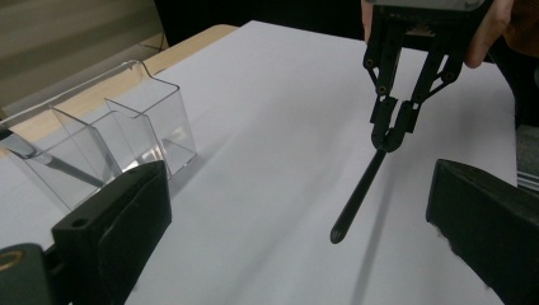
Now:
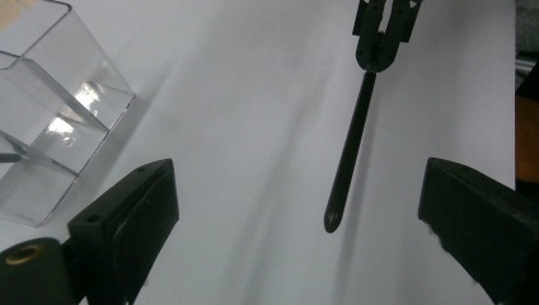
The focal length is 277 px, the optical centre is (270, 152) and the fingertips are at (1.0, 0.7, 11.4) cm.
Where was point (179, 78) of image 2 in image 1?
[232, 146]
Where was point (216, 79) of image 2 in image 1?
[260, 151]
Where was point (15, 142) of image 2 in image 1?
[107, 171]
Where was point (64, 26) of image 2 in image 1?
[170, 98]
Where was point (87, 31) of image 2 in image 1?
[181, 104]
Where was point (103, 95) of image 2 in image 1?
[171, 151]
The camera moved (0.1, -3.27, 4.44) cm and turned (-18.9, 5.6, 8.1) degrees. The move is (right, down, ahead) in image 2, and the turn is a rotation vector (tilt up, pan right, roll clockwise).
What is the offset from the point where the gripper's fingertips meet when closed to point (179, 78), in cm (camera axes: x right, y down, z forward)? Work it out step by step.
Match in image 1: (232, 146)
Lens distortion: small
Without the rotation = (232, 146) rotated by (18.9, -5.6, -8.1) degrees = (193, 58)
Shift in y = 58 − 78 = -20 px
Pixels from centre = 58 − 152 = -94 px
Depth = (focal length × move down − pixels from centre × move ahead) / shift = (277 × (-3.27) − (-94) × 4.44) / (-20) = (-905.79 − (-417.36)) / (-20) = -488.43 / (-20) = 24.4 cm
Right of the camera = (x − centre x) × depth / focal length = (179 − 270) × 24.4 / 277 = -8.0 cm
Down from the camera = (y − centre y) × depth / focal length = (78 − 152) × 24.4 / 277 = -6.5 cm
From the fingertips = (right, down, depth) − fingertips = (-8.0, -6.5, 24.4) − (1.0, 0.7, 11.4) = (-9.0, -7.2, 13.0) cm
If I closed now, would that point be between the fingertips? no
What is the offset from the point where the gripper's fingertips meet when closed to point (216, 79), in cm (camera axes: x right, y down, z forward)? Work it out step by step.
Match in image 1: (260, 151)
Lens distortion: small
Without the rotation = (260, 151) rotated by (18.9, -5.6, -8.1) degrees = (224, 59)
Shift in y = 59 − 79 = -20 px
Pixels from centre = 59 − 152 = -93 px
Depth = (focal length × move down − pixels from centre × move ahead) / shift = (277 × (-3.27) − (-93) × 4.44) / (-20) = (-905.79 − (-412.92)) / (-20) = -492.87 / (-20) = 24.6 cm
Right of the camera = (x − centre x) × depth / focal length = (216 − 270) × 24.6 / 277 = -4.8 cm
Down from the camera = (y − centre y) × depth / focal length = (79 − 152) × 24.6 / 277 = -6.5 cm
From the fingertips = (right, down, depth) − fingertips = (-4.8, -6.5, 24.6) − (1.0, 0.7, 11.4) = (-5.8, -7.2, 13.2) cm
If I closed now, would that point be between the fingertips? no
